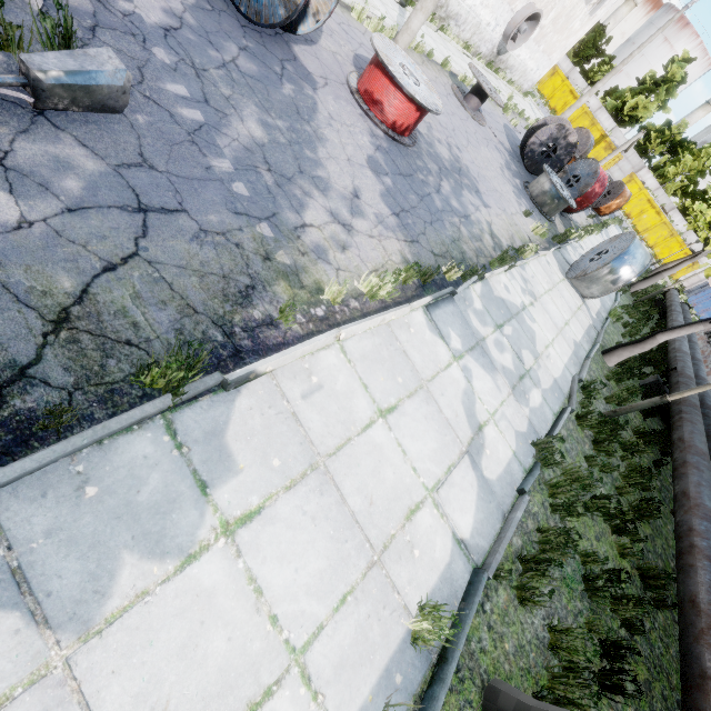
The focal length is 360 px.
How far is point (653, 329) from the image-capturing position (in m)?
17.1

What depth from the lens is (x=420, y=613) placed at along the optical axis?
3.19 m

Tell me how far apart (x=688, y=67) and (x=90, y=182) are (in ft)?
294

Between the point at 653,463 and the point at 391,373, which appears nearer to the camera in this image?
the point at 391,373

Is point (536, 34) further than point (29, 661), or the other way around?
point (536, 34)

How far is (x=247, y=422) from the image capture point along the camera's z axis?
120 inches

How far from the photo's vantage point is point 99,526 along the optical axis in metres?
2.20

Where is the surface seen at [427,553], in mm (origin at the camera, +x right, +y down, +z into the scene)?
(725, 2006, 3596)

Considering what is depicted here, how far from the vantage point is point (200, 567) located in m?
2.41

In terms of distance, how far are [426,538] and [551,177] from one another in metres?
14.6

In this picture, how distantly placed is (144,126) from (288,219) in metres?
1.72

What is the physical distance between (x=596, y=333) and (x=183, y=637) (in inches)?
492

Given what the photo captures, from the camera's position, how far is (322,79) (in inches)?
275

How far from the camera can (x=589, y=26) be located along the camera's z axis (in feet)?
81.6

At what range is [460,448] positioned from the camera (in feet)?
15.2

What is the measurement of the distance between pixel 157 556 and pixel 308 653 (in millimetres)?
1309

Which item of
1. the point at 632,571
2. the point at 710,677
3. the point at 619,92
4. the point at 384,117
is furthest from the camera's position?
the point at 619,92

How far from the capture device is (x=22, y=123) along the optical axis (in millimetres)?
2996

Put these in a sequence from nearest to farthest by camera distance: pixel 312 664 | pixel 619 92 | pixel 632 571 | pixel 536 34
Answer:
1. pixel 312 664
2. pixel 632 571
3. pixel 536 34
4. pixel 619 92

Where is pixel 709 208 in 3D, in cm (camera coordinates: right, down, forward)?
(1544, -642, 1551)

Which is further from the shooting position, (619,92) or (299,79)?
(619,92)

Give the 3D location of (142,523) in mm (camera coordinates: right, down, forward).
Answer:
(-1394, 1103, 2330)

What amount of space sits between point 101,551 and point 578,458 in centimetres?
721
